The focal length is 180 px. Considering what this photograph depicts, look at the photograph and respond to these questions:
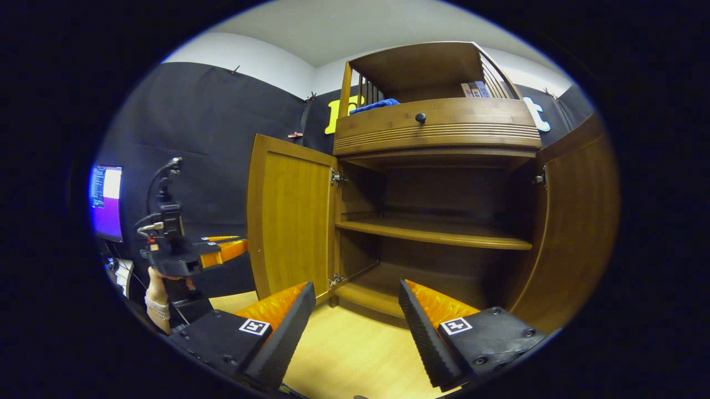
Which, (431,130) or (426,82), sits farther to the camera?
(426,82)

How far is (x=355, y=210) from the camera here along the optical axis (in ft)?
2.028

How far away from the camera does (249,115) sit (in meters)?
0.851

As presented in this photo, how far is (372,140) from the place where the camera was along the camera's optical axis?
452 mm

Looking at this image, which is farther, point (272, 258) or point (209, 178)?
point (209, 178)

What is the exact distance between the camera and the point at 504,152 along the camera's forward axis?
26.3 centimetres

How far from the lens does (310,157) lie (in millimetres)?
443

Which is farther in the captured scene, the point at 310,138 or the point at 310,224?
the point at 310,138

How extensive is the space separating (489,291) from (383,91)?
1.229 m

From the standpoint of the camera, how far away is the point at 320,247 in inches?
20.00

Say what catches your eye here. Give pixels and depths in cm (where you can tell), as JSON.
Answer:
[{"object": "wooden shoe cabinet", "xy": [438, 133], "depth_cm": 34.9}, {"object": "lit monitor", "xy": [108, 199]}, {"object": "floor", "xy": [355, 343]}, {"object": "blue cloth", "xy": [377, 104], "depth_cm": 49.3}, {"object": "dark knob", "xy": [420, 117], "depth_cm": 35.8}]

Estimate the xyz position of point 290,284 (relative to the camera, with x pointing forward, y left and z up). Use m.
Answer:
(0.419, 0.180, -0.252)

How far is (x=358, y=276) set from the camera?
0.683m

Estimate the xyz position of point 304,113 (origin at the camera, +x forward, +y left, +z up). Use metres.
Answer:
(1.223, 0.420, 0.820)

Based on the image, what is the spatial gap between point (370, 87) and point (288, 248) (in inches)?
38.41

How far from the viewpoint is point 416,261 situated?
0.766 metres

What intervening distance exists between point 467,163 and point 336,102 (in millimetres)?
1042

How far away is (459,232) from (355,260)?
0.409 metres
